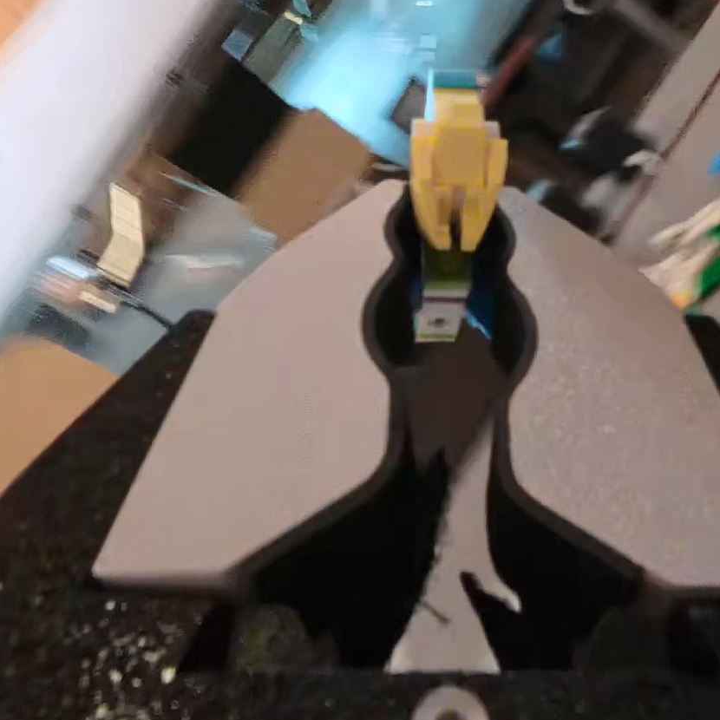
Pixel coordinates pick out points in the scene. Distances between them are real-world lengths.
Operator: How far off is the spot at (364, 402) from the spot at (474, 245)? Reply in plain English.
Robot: They're about 4 cm apart.
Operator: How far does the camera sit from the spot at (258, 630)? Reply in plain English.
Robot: That's 6 cm.
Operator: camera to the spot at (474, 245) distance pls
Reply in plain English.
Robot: Its depth is about 11 cm.
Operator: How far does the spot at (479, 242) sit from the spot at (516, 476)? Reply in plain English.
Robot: Around 5 cm.
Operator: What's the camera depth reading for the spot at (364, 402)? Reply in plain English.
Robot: Its depth is about 8 cm.
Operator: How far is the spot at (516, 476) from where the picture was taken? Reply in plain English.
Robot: Looks like 7 cm.
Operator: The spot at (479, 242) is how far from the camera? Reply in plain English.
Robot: Estimated at 11 cm.
